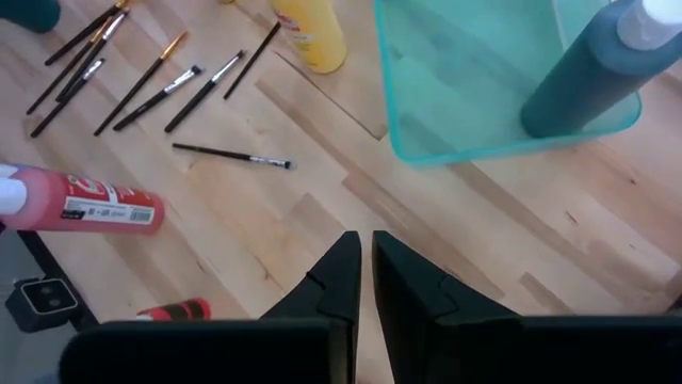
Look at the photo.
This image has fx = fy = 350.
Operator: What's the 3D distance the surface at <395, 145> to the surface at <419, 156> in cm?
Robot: 2.6 cm
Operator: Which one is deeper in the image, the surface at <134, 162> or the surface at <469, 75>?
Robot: The surface at <134, 162>
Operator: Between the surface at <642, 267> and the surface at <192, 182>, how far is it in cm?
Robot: 44.7 cm
